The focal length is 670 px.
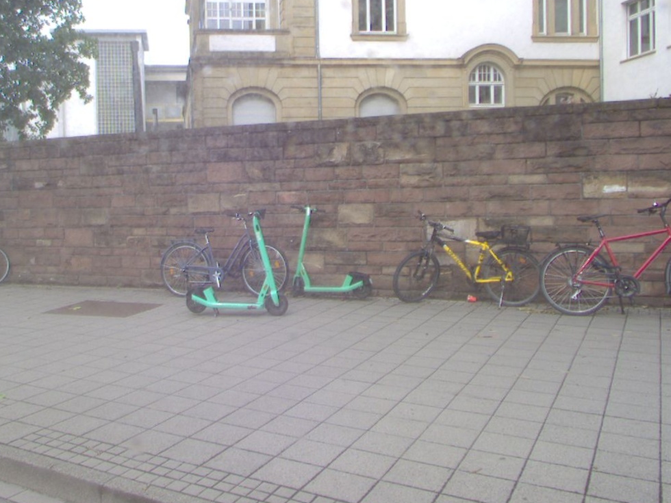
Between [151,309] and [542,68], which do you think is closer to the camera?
[151,309]

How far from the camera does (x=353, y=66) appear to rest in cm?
2423

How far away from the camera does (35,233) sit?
10.2 metres

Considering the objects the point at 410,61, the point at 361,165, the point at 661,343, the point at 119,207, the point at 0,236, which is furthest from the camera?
the point at 410,61

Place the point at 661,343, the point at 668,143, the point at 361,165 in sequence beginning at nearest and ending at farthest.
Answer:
the point at 661,343 → the point at 668,143 → the point at 361,165

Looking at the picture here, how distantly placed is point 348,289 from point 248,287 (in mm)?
1308

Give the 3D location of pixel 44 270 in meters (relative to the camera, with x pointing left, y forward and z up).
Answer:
(4.64, 10.22, -0.31)

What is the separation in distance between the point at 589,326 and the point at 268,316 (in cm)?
325

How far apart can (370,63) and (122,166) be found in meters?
16.2

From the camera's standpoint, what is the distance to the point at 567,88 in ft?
86.9

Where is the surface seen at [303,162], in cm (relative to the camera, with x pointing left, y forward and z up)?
(44, 898, 115)

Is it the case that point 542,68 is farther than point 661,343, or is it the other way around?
point 542,68

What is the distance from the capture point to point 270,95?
936 inches

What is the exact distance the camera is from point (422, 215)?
8617mm

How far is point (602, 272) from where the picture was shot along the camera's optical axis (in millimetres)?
7590

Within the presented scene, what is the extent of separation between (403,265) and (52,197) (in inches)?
224

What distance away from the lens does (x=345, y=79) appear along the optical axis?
24256 mm

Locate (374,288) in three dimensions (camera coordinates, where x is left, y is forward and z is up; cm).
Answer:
(-48, 886, -45)

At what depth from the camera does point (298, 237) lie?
29.7 ft

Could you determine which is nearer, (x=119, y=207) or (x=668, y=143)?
(x=668, y=143)

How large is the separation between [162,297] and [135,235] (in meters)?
1.33

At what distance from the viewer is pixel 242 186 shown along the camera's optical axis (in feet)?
30.3

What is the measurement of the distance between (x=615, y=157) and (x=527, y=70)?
1900 centimetres
